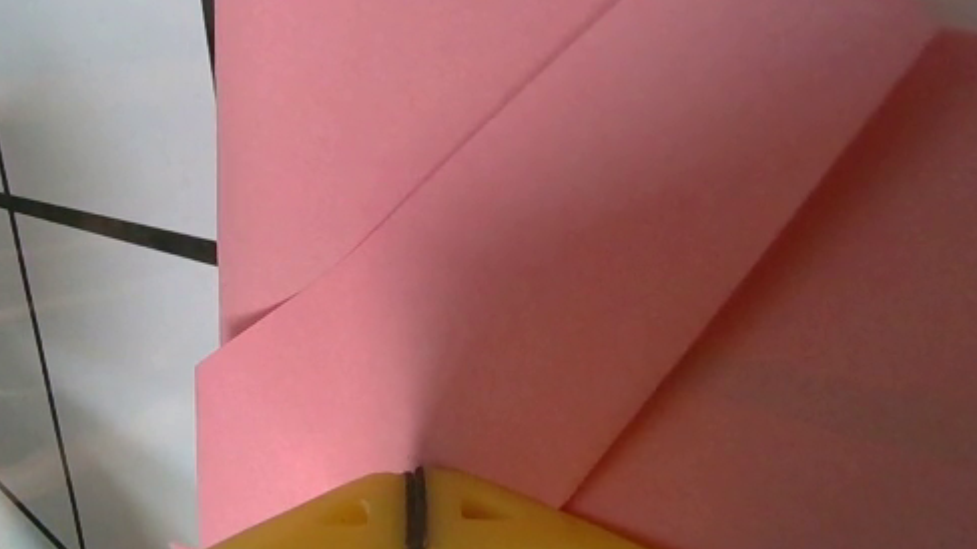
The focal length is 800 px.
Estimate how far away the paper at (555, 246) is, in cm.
7.8
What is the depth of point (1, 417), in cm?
23.4
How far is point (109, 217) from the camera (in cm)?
14.3
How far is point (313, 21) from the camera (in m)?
0.090
